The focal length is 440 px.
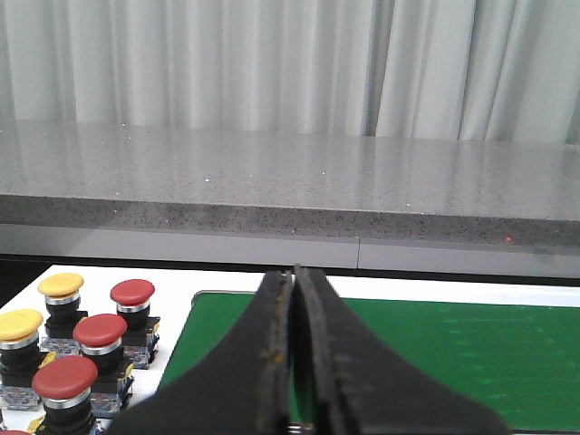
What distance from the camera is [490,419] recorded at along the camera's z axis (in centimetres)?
5.7

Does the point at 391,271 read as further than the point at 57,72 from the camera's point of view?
No

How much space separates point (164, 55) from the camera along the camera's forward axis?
1.02m

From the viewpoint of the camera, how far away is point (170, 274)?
59.3 cm

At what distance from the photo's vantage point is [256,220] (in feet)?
1.91

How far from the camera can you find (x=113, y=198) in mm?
581

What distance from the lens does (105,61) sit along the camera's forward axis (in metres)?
1.02

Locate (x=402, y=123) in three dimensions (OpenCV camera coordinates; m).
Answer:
(0.261, -0.172, 1.037)

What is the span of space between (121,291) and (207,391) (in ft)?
1.21

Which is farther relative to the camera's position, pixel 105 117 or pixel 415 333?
pixel 105 117

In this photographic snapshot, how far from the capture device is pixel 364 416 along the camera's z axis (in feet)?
0.18

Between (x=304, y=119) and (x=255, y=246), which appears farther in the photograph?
(x=304, y=119)

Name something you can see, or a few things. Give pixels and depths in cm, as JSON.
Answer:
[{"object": "green belt", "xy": [471, 343], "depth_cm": 35.2}]

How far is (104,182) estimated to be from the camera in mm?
651

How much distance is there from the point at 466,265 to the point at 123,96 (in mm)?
838

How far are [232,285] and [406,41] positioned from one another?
0.69 m

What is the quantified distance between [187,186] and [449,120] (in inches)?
26.05

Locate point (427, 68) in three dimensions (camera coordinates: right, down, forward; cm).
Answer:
(30.2, -28.6, 98.9)
